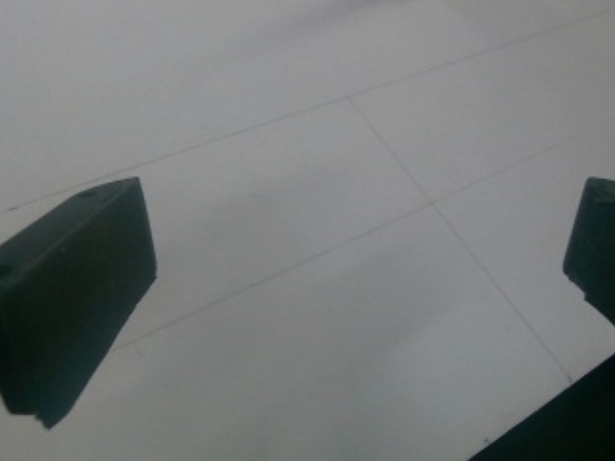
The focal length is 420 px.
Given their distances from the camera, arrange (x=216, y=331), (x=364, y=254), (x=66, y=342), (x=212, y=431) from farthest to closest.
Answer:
1. (x=364, y=254)
2. (x=216, y=331)
3. (x=212, y=431)
4. (x=66, y=342)

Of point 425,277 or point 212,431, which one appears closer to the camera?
point 212,431

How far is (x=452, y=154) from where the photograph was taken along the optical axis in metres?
0.24

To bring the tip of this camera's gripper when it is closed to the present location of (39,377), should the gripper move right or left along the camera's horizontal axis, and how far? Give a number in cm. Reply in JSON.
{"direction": "left", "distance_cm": 4.9}

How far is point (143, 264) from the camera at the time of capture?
0.280 feet

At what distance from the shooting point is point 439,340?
0.609 feet

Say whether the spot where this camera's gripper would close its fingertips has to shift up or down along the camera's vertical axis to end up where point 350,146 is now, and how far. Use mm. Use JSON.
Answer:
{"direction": "up", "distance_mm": 45}

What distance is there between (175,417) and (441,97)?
0.24 m

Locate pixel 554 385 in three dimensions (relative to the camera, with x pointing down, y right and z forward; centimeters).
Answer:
(6.9, 10.9, 17.7)

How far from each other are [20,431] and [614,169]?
327 mm

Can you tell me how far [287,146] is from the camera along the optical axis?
0.24 meters

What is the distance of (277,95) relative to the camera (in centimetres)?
26.6

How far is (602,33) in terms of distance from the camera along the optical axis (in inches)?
12.45

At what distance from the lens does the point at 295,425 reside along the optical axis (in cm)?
16.6

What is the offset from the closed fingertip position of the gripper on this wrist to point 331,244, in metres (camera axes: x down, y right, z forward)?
(0.012, 0.001, 0.103)

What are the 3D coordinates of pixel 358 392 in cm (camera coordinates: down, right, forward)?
(6.8, 2.1, 17.3)

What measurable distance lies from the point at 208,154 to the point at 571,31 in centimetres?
29.9

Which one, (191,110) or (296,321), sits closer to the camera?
(296,321)

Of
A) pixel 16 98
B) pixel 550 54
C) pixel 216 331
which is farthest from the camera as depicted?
pixel 550 54

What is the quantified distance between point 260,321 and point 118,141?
0.441ft

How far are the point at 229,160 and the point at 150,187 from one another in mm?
44

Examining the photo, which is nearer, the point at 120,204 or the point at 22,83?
the point at 120,204

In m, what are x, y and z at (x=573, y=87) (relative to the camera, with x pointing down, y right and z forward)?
(-0.101, 0.188, 0.281)

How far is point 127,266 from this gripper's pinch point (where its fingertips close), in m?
0.05

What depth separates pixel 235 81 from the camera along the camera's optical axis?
0.27 meters

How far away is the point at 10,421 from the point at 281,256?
12.3 centimetres

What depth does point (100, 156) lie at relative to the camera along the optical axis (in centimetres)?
23.3
